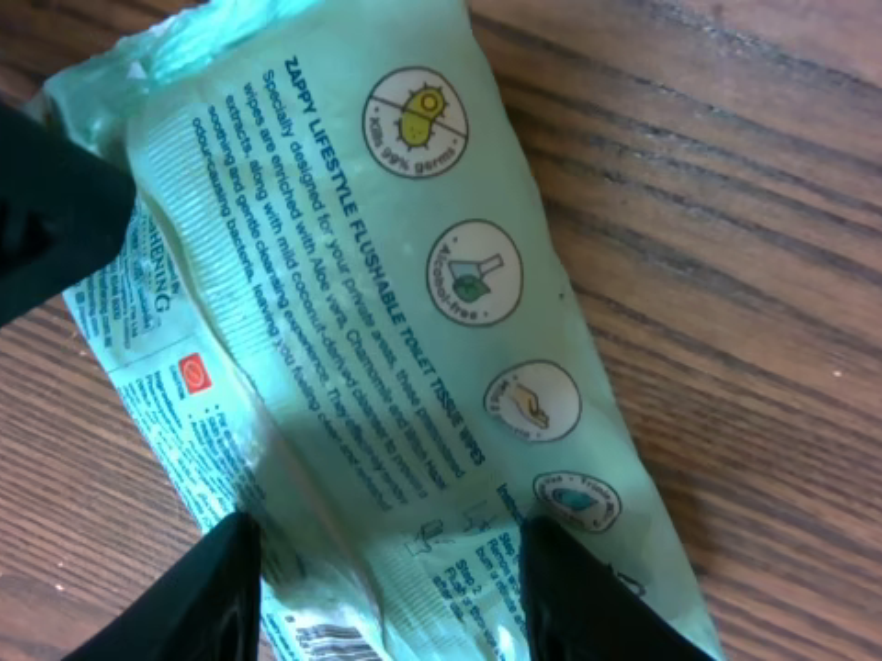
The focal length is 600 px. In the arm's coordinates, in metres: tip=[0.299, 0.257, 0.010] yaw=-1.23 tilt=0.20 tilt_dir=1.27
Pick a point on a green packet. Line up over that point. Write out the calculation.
Green packet: pixel (329, 320)
Where the gripper would land: (406, 546)
Error right in the image ~ -0.009 m
Error up in the image ~ 0.040 m
Image right, in the arm's axes = (cos(yaw), sin(yaw)) = (cos(-1.23), sin(-1.23)) = (0.334, -0.942)
Image up, in the arm's axes = (-sin(yaw), cos(yaw)) = (0.942, 0.334)
Move = error right * image right + error up * image up = -0.009 * (0.334, -0.942) + 0.040 * (0.942, 0.334) = (0.035, 0.022) m
Target = tip + move = (0.299, 0.257) + (0.035, 0.022) = (0.334, 0.279) m
Length of the move = sqrt(0.035**2 + 0.022**2) = 0.041 m
Lined up already (within 0.02 m)? 0.041 >= 0.02, so no
